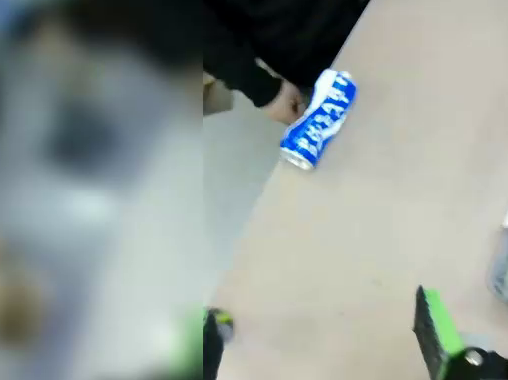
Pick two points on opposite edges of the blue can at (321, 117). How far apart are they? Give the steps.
Actual span ≈ 5.0 cm
Endpoints: (307, 109), (339, 129)
Span in the image = √((339 − 307)² + (129 − 109)²) = 38 px
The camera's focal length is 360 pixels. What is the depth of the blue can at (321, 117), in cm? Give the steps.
Distance = focal length × actual span ÷ span in the image = 360 × 5.0 ÷ 38 = 47.4 cm
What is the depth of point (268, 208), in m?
0.486
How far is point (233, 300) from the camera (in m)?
0.475
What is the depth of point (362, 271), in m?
0.436
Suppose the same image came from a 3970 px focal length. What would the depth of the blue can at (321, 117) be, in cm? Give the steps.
Distance = focal length × actual span ÷ span in the image = 3970 × 5.0 ÷ 38 = 522.4 cm
